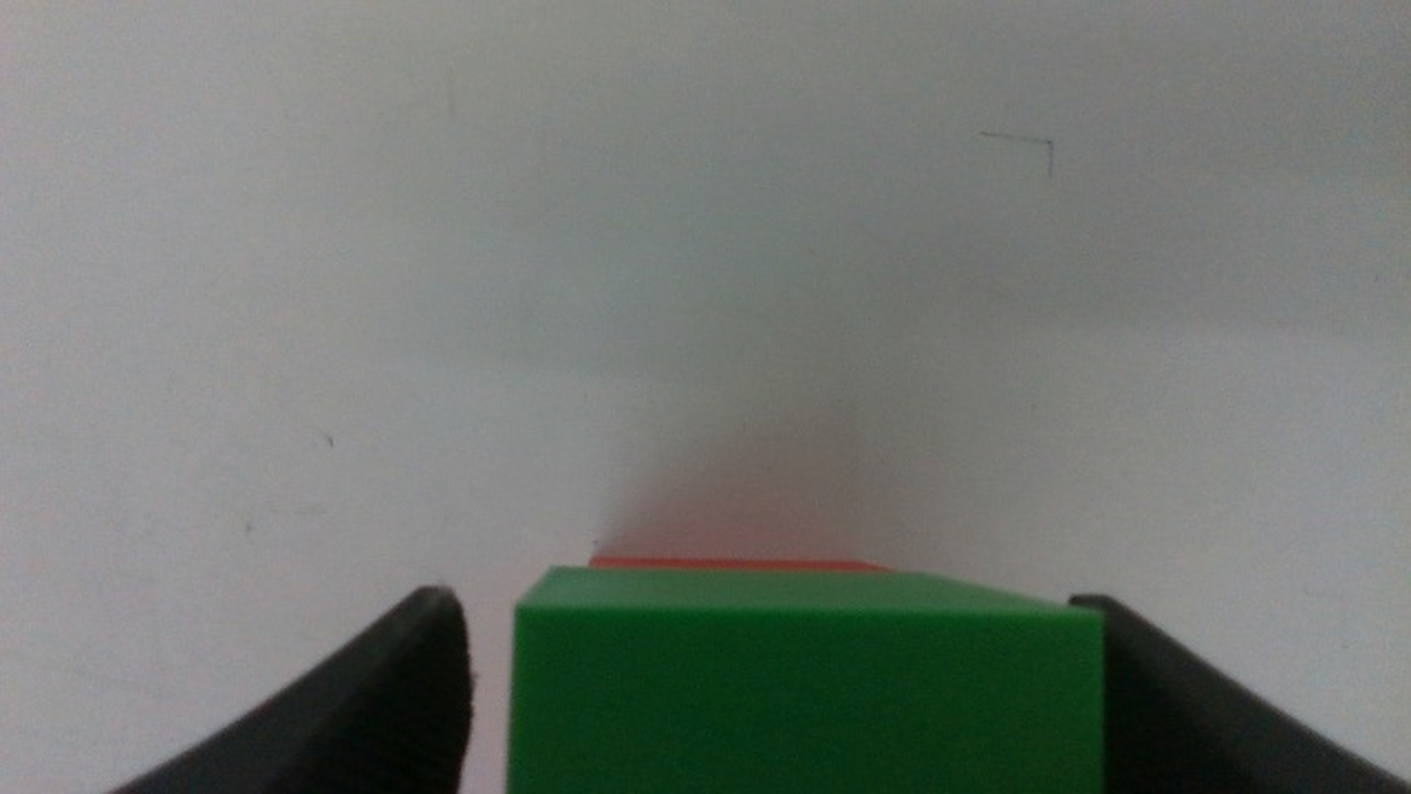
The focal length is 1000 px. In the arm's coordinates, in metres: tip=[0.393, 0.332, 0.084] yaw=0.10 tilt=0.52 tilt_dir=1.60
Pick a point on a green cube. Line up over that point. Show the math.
Green cube: at (805, 671)
Spot straight below the gripper: (761, 660)
Gap right in the picture ≈ 0.001 m
Gap up in the picture ≈ 0.002 m
Picture right, in the arm's axes = (cos(yaw), sin(yaw)) = (cos(0.10), sin(0.10)) = (0.995, 0.100)
Picture up, in the arm's axes = (-sin(yaw), cos(yaw)) = (-0.100, 0.995)
Move = gap right × picture right + gap up × picture up = 0.001 × (0.995, 0.100) + 0.002 × (-0.100, 0.995) = (0.001, 0.002) m
Goal = tip + move = (0.393, 0.332) + (0.001, 0.002) = (0.394, 0.334) m
Distance to move = √(0.001² + 0.002²) = 0.002 m
Already lined up (within 0.02 m)? 0.002 < 0.02, so yes
